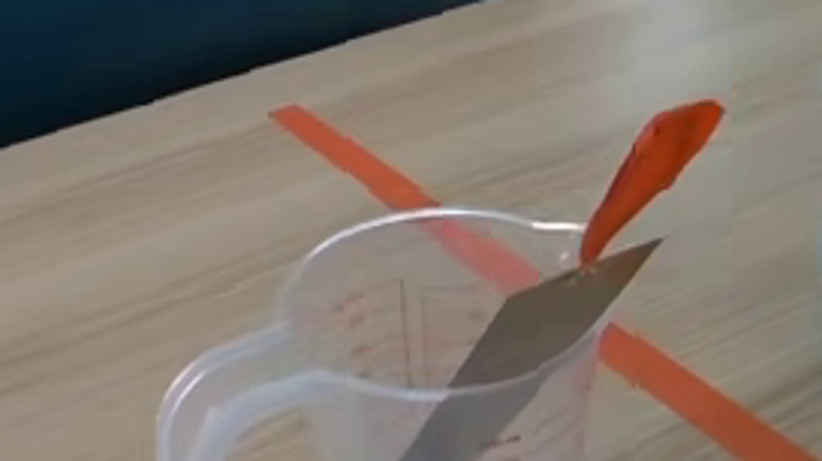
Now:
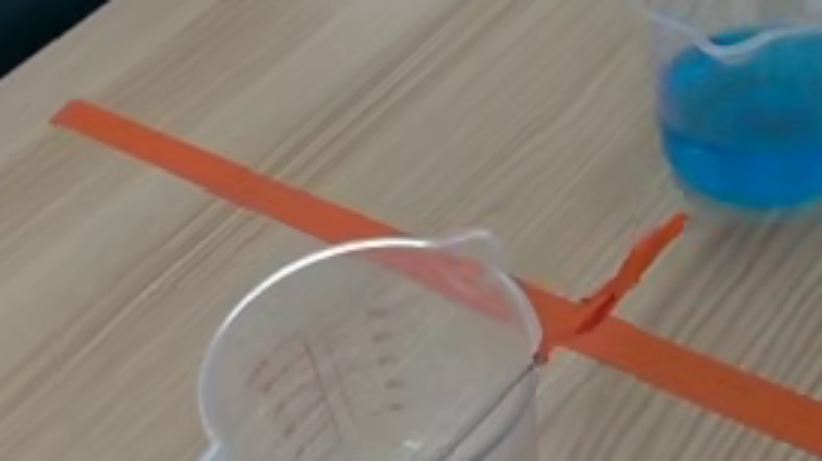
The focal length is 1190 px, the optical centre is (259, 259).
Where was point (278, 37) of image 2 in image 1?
[497, 97]
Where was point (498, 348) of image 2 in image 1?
hidden
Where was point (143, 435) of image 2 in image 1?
hidden
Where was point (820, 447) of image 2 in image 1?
out of view
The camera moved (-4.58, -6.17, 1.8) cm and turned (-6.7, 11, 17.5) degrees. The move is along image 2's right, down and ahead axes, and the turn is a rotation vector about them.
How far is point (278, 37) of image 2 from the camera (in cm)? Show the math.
Same point in image 1: (497, 97)
Lens distortion: small
With the camera's turn undone = (497, 97) rotated by (6.7, -11, -17.5) degrees = (190, -73)
Parallax in y = -73 - 37 = -110 px
Pixels from centre = -73 - 259 = -332 px
Depth = (focal length * move down - pixels from centre * move ahead) / parallax = (1190 * (-6.17) - (-332) * 1.8) / (-110) = (-7342.3 - (-597.6)) / (-110) = -6744.7 / (-110) = 61.3 cm
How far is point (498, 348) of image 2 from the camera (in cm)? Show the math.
Same point in image 1: hidden, so can't triangulate
Depth ~ 34.4 cm
